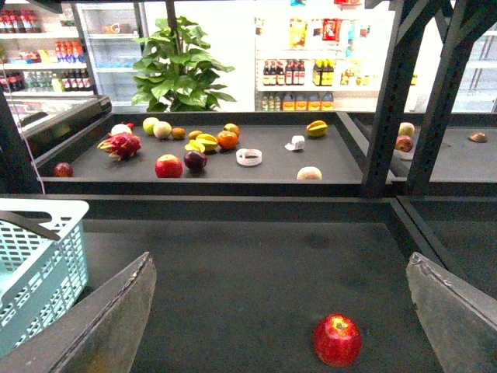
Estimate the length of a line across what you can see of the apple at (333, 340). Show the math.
Actual size ≈ 7.7 cm
Edges: (313, 340), (361, 340)
Size in pixels = 361 - 313 = 48 px
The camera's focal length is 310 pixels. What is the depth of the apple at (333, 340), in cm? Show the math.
Depth = focal length × actual size / size in pixels = 310 × 7.7 / 48 = 49.7 cm
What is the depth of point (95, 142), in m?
1.369
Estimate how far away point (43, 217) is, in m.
0.603
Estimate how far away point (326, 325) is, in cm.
50.3
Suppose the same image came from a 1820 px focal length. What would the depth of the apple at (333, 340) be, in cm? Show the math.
Depth = focal length × actual size / size in pixels = 1820 × 7.7 / 48 = 292.0 cm
